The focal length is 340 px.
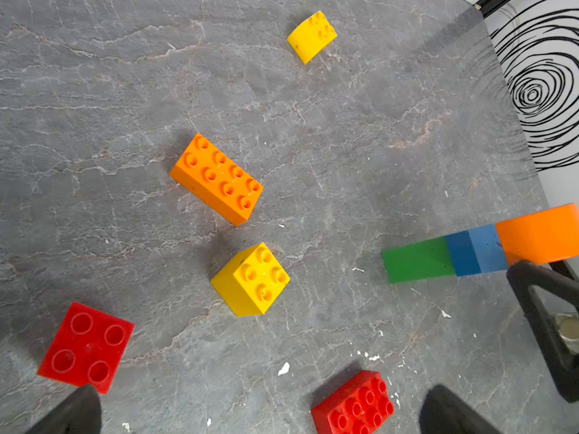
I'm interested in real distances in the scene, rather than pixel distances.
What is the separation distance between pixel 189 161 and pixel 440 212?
33.3 cm

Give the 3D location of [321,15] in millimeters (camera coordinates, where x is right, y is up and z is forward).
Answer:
(33, 205, 359)

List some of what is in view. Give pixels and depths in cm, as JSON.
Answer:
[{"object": "red square brick", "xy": [88, 348], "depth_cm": 15.1}, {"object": "blue brick", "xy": [479, 249], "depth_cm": 25.9}, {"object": "green brick", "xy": [416, 261], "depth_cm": 31.4}]

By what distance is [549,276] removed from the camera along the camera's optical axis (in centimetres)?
22.7

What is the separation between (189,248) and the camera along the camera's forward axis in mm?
232

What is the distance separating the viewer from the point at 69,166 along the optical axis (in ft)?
0.649

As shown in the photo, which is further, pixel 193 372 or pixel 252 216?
pixel 252 216

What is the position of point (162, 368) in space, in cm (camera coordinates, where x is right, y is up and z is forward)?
(-7.9, -8.8, 20.3)

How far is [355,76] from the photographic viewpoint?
0.403 m

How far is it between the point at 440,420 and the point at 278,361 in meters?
0.175

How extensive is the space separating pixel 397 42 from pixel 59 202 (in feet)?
1.553

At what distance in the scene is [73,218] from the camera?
7.60 inches

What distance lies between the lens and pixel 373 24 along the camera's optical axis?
1.509ft

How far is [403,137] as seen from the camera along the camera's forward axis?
16.93 inches

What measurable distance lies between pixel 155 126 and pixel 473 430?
0.781 ft

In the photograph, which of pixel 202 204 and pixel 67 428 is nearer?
pixel 67 428

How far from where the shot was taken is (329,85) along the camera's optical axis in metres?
0.370

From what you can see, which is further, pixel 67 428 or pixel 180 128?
pixel 180 128
